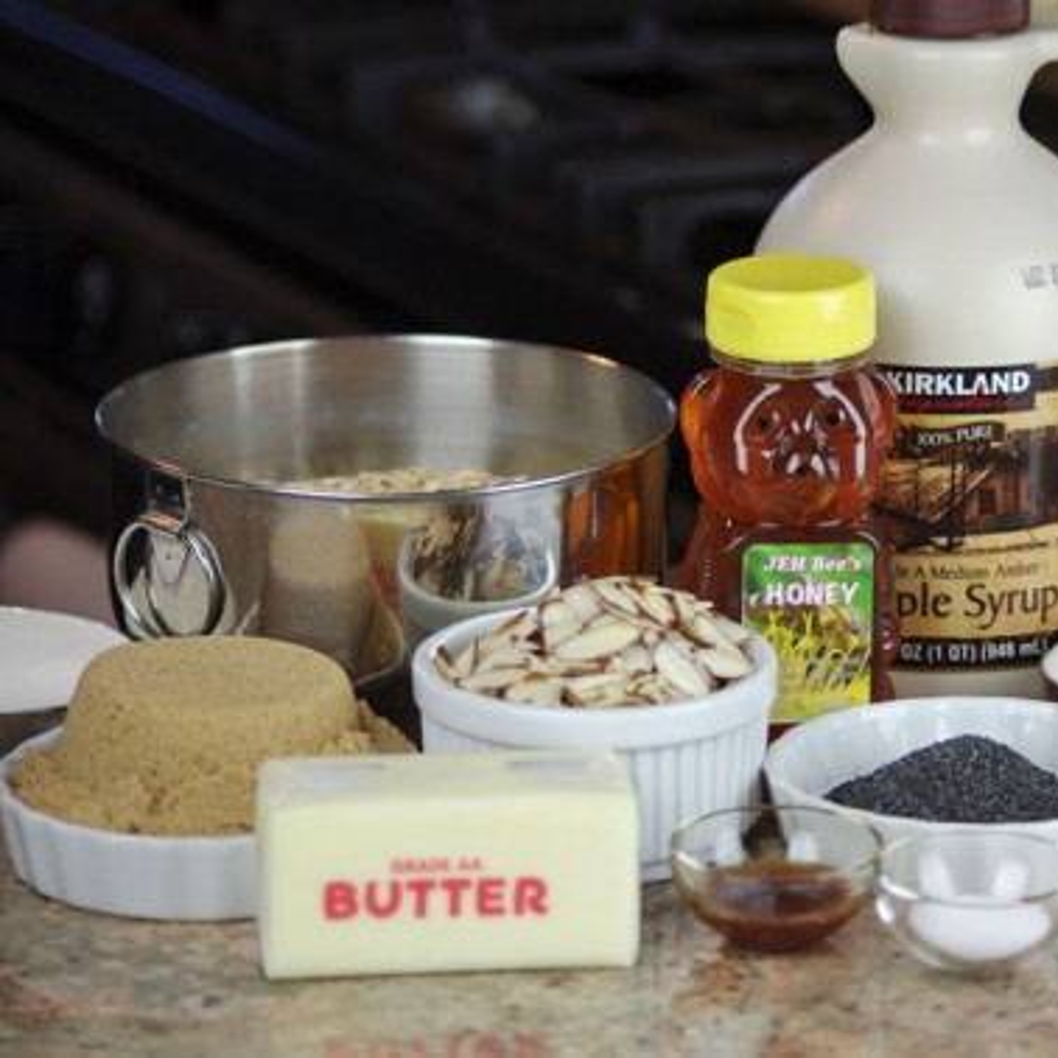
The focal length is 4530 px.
distance from camera to the small white bowl @ column 1014, row 729? A rough figure will do. Say it as you would aloud.
Answer: one hundred fifteen centimetres
What's the depth to the stick of butter @ column 446, row 863? A rough figure will do. Say it as you would aloud.
Answer: one hundred five centimetres
What's the depth to the stainless steel mixing bowl @ column 345, row 549? A rough figure will do. Say it as you would aloud.
Answer: one hundred fifteen centimetres
What's the range from the camera to the honey bear bottle @ column 793, row 474? A rough figure will do. Say it as you would aloud.
Answer: one hundred fourteen centimetres
